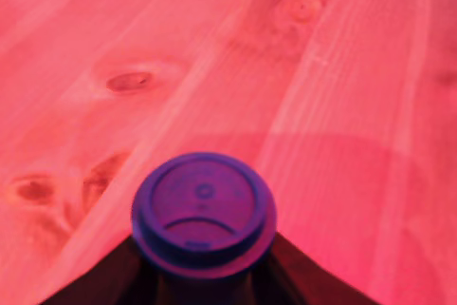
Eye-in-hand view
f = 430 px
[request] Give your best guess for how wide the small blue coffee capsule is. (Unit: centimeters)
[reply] 3.3 centimeters
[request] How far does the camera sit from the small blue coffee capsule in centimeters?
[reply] 10.0 centimeters
